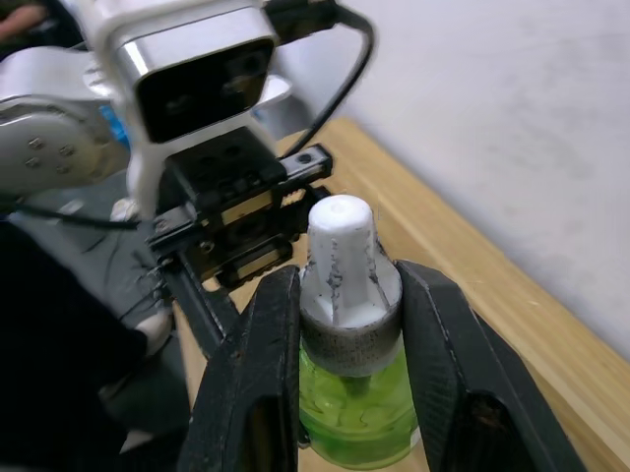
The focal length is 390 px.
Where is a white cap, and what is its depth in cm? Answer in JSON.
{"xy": [350, 282], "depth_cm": 8.3}
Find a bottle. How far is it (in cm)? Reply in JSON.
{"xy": [357, 413], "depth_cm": 9.8}
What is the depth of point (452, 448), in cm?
6.6
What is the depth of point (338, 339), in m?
0.09
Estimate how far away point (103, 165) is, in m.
0.19
